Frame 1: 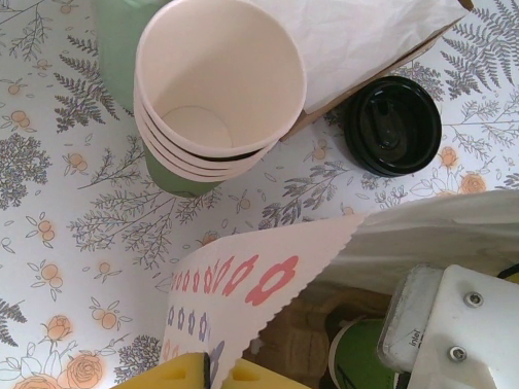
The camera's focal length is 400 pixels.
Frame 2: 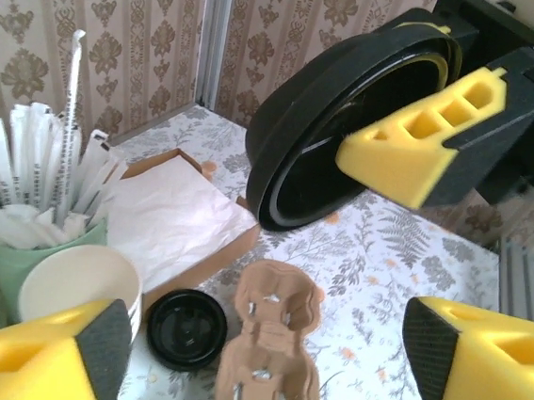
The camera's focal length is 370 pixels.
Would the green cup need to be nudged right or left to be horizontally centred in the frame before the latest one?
left
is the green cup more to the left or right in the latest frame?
left
